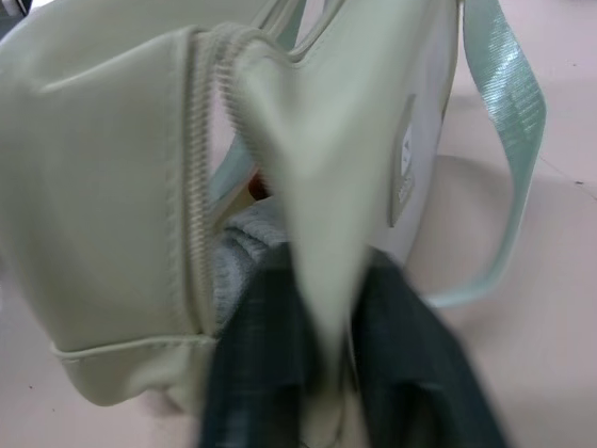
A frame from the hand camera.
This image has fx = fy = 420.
> Please report the distance between the lens and the surface at x=152, y=298. (in m) Round it.
The surface at x=152, y=298 sits about 0.09 m away.
> what is distance of the surface at x=190, y=274 to the camera
(in m) Round it.
Its depth is about 0.08 m.
> How much is the distance from the surface at x=152, y=298 to the surface at x=164, y=57? (in m) Round it.
Around 0.05 m.
> What's the depth to the surface at x=74, y=147? (in m) Round it.
The surface at x=74, y=147 sits about 0.08 m away.
> what depth is the surface at x=164, y=57 at
(in m) Round it.
Depth: 0.07 m.
> depth from camera for the surface at x=0, y=46
(in m) Round it.
It's 0.08 m away.
